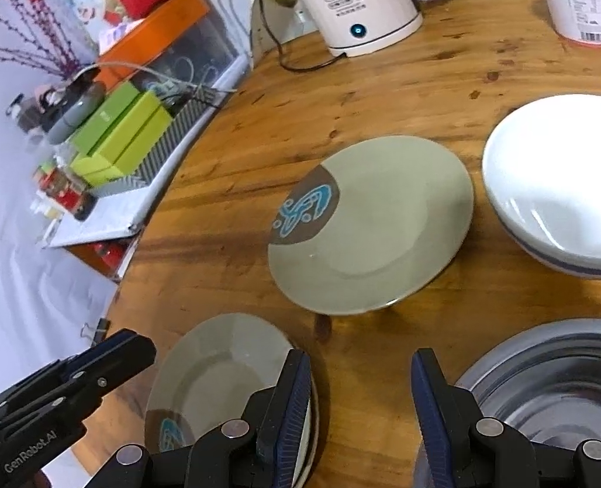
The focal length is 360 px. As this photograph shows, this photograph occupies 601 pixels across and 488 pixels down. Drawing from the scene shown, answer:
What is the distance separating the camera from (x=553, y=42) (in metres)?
0.265

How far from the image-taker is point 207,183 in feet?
1.425

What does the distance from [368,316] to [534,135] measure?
145mm

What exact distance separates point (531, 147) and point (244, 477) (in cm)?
19.2

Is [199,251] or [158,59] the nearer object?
[199,251]

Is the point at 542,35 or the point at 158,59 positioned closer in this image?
the point at 542,35

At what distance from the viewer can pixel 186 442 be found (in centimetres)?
22.2

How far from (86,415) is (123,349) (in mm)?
45

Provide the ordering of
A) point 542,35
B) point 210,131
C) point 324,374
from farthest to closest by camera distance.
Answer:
point 210,131 → point 542,35 → point 324,374

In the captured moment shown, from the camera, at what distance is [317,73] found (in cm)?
46.1

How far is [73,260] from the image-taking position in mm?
1052

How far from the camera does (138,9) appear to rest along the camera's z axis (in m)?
0.556

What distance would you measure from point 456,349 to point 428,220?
3.31 inches

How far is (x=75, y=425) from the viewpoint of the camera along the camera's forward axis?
12.5cm

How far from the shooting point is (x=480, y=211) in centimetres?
21.2

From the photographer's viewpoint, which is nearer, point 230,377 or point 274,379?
point 274,379

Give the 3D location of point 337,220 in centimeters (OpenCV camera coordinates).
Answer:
(2.7, -1.8, 26.4)

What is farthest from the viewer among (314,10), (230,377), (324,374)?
(314,10)

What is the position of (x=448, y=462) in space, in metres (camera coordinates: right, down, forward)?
(0.031, 0.049, 0.064)

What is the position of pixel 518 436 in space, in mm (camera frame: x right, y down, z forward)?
(49, 45, 63)

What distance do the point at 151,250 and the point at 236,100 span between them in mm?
285

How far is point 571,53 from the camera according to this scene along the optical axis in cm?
24.5

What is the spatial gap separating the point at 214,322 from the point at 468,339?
175mm
